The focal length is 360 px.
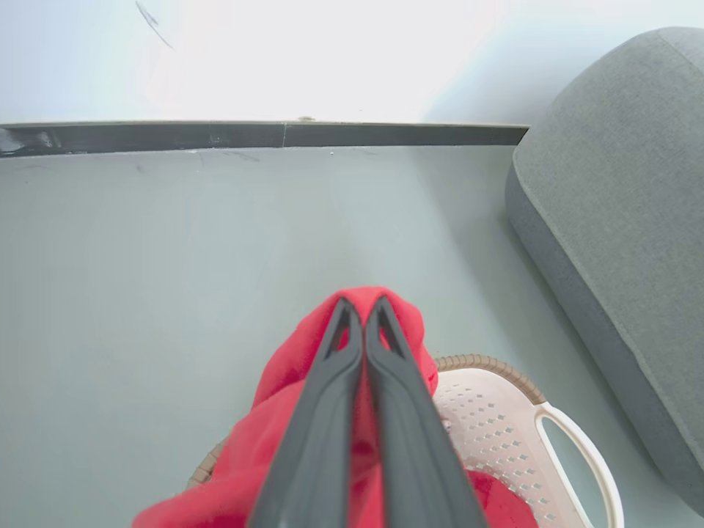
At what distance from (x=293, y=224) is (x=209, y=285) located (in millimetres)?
151

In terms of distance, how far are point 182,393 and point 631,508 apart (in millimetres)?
582

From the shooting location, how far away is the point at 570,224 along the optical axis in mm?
449

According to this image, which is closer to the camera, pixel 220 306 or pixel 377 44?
pixel 220 306

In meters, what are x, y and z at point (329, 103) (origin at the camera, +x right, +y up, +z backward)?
(-0.035, 0.255, -0.580)

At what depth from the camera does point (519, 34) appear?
1.814 feet

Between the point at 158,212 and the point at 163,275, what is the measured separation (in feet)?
0.330

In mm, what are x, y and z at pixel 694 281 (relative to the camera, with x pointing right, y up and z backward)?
(340, -17, -325)

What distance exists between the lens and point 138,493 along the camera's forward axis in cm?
32.9

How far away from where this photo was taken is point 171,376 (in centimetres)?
39.0

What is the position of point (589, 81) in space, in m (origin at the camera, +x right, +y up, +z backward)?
(0.288, 0.223, -0.418)

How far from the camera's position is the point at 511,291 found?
1.845 feet

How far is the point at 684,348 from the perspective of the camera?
33.8 cm

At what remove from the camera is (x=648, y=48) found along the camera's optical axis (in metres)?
0.364

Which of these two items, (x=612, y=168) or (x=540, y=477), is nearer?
(x=540, y=477)

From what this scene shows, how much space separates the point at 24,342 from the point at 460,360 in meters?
0.446

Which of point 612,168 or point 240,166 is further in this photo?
point 240,166

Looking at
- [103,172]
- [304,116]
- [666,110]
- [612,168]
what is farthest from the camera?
[304,116]

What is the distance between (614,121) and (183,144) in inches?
22.78

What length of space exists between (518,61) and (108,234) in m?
0.678

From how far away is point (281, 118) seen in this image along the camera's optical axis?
0.580m

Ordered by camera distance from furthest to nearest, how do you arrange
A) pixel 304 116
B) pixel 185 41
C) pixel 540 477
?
pixel 304 116
pixel 185 41
pixel 540 477

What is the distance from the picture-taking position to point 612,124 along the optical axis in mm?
388
